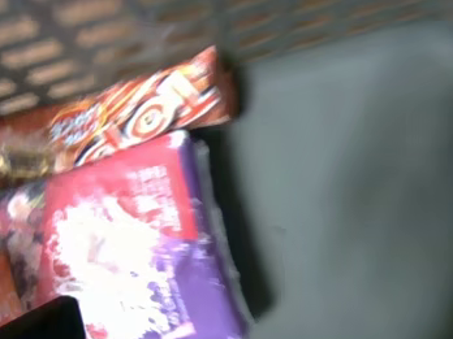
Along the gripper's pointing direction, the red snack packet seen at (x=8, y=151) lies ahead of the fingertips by 15 centimetres.
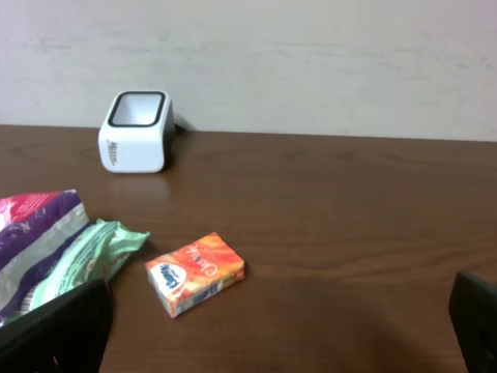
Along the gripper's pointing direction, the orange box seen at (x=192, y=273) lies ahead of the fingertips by 16 centimetres.
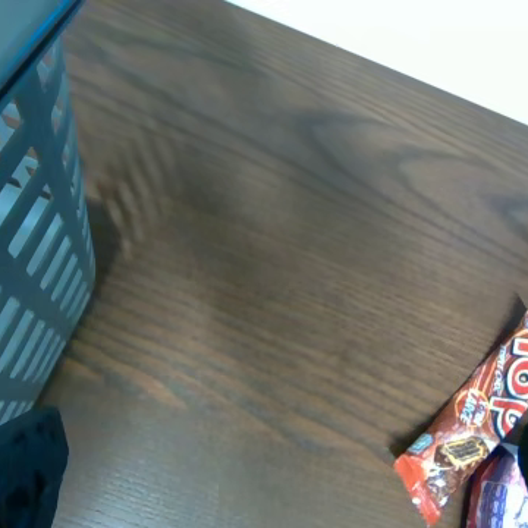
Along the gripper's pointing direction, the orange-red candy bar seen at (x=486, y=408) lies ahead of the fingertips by 19 centimetres.
